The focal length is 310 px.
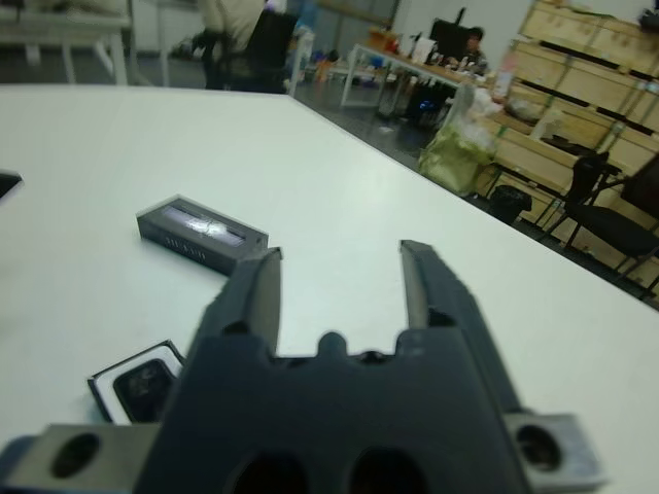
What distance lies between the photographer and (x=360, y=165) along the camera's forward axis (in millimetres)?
586

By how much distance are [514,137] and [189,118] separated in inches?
89.23

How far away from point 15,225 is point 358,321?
33.3 centimetres

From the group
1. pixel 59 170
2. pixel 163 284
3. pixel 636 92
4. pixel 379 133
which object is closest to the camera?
pixel 163 284

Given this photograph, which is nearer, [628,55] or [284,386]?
[284,386]

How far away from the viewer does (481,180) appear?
2.407 meters

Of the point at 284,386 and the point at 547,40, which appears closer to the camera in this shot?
the point at 284,386

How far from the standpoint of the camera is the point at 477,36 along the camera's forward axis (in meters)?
3.283

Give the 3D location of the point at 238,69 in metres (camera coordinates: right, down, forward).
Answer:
(-0.645, -1.233, 1.927)

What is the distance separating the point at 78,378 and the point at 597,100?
2.892 meters

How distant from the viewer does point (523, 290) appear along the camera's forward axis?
0.388 meters

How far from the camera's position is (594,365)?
12.29 inches

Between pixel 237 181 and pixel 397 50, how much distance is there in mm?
3743

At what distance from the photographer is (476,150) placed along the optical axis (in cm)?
212.6

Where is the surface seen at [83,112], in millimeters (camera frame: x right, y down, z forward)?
(-410, -243, 479)

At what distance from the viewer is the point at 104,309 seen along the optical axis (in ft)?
0.776

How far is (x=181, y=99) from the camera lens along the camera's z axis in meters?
0.627

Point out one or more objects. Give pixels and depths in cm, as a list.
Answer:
- box [139,383]: 18.1 cm
- lid [201,232]: 29.2 cm
- person [234,22]: 175.0 cm
